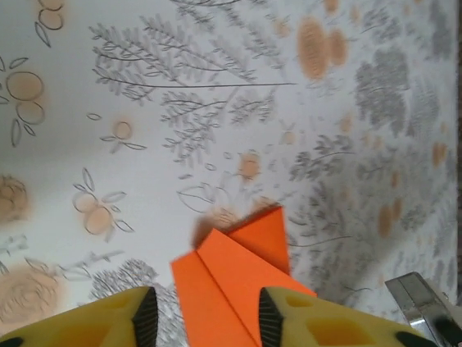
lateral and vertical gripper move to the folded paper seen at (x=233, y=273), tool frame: right by 1.6 centimeters, down by 5.9 centimeters
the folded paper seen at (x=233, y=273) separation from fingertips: 9.9 centimeters
